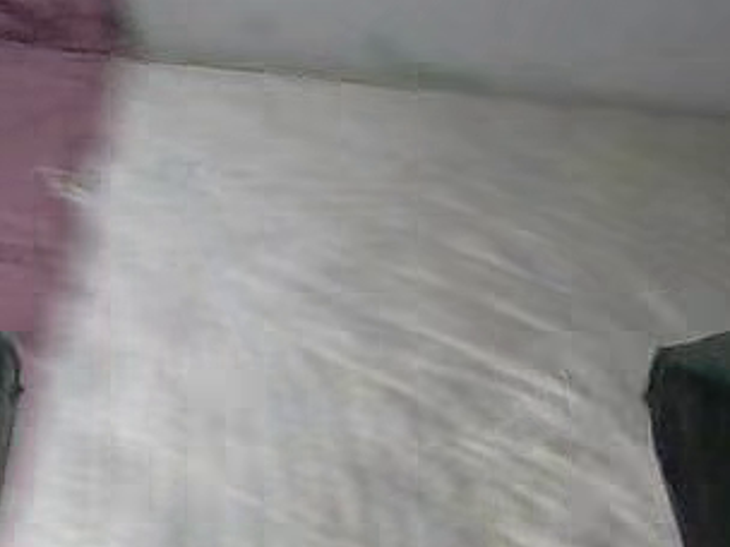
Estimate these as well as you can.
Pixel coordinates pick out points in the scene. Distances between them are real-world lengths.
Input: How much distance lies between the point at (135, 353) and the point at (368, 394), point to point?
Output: About 0.187 m
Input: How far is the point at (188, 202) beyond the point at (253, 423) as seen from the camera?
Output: About 0.310 m
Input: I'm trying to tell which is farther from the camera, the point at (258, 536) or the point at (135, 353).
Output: The point at (135, 353)
